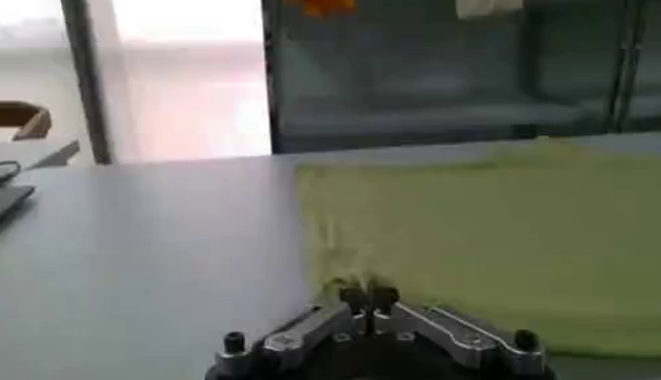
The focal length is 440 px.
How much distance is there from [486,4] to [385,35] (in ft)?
1.363

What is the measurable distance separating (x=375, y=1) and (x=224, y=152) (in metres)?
0.828

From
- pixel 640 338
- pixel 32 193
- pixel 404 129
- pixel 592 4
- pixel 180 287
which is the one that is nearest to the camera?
pixel 640 338

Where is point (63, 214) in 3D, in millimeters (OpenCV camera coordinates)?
(-287, 26, 474)

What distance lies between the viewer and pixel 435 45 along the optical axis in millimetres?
1534

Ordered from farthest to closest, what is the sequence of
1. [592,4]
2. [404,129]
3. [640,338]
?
[592,4], [404,129], [640,338]

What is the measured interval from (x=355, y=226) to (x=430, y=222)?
7.3cm

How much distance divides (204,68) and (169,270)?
147.4 centimetres

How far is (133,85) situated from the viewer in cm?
168.9

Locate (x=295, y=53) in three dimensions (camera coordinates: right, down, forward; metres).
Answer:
(-0.117, -0.462, 1.485)

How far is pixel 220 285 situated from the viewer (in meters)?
0.334

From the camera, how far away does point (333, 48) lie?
1.492 meters

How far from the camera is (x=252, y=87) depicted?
5.622ft

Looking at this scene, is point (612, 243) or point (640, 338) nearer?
point (640, 338)

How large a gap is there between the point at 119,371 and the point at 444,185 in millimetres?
387

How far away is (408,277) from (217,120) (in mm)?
1549

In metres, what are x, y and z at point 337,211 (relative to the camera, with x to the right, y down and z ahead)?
(0.007, 0.023, 0.457)

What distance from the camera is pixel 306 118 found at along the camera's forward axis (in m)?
1.233

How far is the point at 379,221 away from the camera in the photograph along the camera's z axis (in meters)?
0.433

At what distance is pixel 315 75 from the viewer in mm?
1517

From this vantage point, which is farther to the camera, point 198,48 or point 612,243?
point 198,48

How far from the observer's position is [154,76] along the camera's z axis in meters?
1.684

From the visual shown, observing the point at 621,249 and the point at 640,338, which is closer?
the point at 640,338
